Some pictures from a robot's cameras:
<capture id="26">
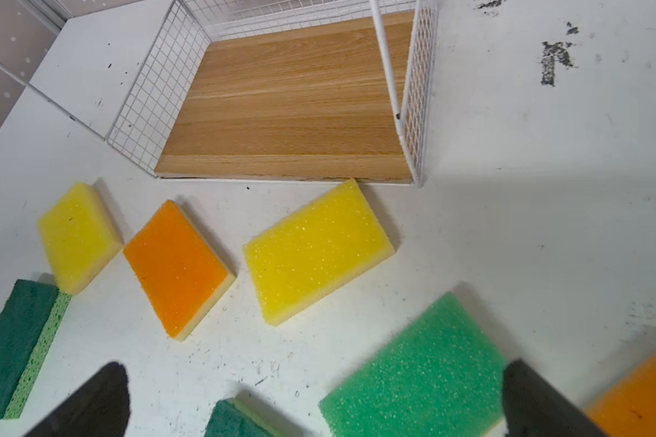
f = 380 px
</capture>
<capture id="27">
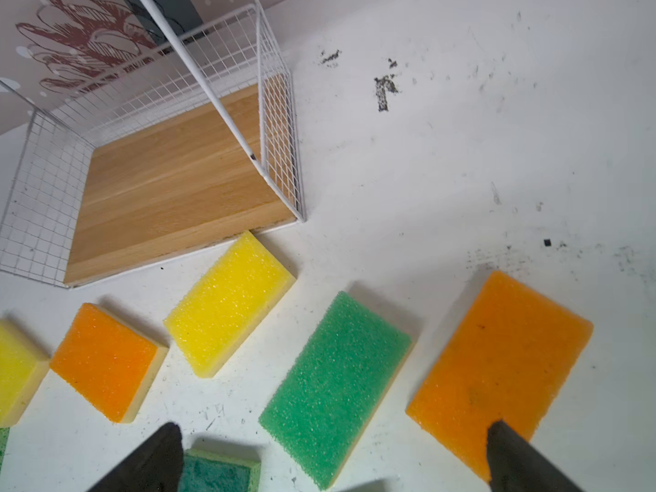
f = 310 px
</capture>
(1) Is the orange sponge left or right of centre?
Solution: right
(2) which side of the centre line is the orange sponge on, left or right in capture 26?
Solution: left
